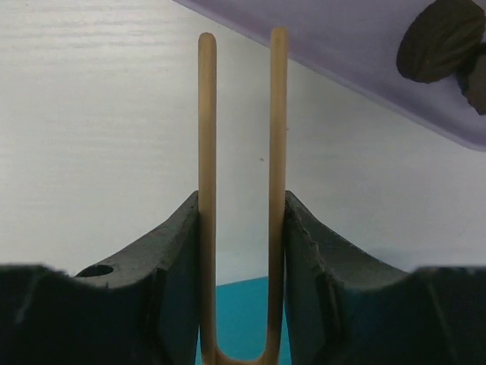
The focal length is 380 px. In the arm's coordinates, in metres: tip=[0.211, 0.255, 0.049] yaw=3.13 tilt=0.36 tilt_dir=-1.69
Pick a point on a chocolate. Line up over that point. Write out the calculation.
Chocolate: pixel (441, 40)
Where the gripper would land: (239, 146)
Error right in the image ≈ 0.077 m
Error up in the image ≈ 0.054 m
Image right, in the arm's axes = (cos(yaw), sin(yaw)) = (cos(3.13), sin(3.13)) = (-1.000, 0.012)
Image up, in the arm's axes = (-sin(yaw), cos(yaw)) = (-0.012, -1.000)
Move = error right × image right + error up × image up = 0.077 × (-1.000, 0.012) + 0.054 × (-0.012, -1.000) = (-0.078, -0.053) m
Target = tip + move = (0.211, 0.255) + (-0.078, -0.053) = (0.133, 0.202) m
Length of the move = √((-0.078)² + (-0.053)²) = 0.094 m
Lined up to begin with (within 0.02 m)? 0.094 ≥ 0.02, so no
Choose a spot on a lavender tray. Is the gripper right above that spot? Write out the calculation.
Lavender tray: pixel (348, 17)
Where the gripper would land: (239, 146)
Error right in the image ≈ 0.044 m
Error up in the image ≈ 0.061 m
Image right, in the arm's axes = (cos(yaw), sin(yaw)) = (cos(3.13), sin(3.13)) = (-1.000, 0.012)
Image up, in the arm's axes = (-sin(yaw), cos(yaw)) = (-0.012, -1.000)
Move = error right × image right + error up × image up = 0.044 × (-1.000, 0.012) + 0.061 × (-0.012, -1.000) = (-0.045, -0.060) m
Target = tip + move = (0.211, 0.255) + (-0.045, -0.060) = (0.166, 0.195) m
Length of the move = √((-0.045)² + (-0.060)²) = 0.075 m
Lined up (within 0.02 m)? 0.075 ≥ 0.02, so no
